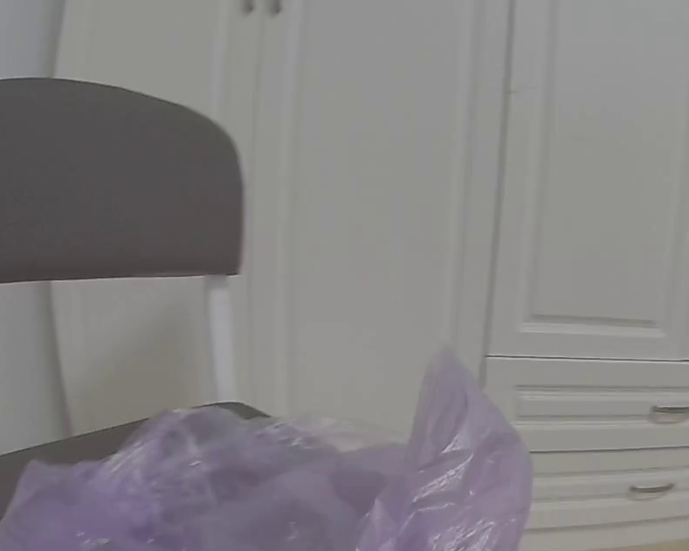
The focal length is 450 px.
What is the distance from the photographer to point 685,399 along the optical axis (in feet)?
2.261

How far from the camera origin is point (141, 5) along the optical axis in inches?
28.82

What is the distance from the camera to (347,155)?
0.723m

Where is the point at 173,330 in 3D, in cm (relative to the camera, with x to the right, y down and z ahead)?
(-30.2, 9.0, 78.4)

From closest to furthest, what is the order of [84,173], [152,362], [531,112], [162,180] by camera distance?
[84,173] < [162,180] < [531,112] < [152,362]

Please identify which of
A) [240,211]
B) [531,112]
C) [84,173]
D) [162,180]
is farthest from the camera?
[531,112]

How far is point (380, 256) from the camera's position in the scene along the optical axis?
2.409 feet

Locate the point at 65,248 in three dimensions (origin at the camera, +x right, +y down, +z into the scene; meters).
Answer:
(-0.284, -0.034, 0.439)

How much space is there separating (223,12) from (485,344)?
2.338ft

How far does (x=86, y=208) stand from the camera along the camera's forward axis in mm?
451

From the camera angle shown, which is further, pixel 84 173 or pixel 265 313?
pixel 265 313

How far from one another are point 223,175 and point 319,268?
0.246 meters

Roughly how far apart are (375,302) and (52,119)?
0.514 metres

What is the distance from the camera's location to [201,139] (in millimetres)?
537

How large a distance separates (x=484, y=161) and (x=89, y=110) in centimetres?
54.8

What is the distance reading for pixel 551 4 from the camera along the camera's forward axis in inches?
25.89

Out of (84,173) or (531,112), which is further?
(531,112)

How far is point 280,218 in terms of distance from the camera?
29.31 inches

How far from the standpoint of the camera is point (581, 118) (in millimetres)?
673

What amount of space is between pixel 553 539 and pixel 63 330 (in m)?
1.064

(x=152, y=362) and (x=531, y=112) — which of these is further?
(x=152, y=362)

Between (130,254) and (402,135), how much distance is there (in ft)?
1.437

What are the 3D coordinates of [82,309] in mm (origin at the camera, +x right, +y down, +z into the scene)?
(-486, 50, 798)
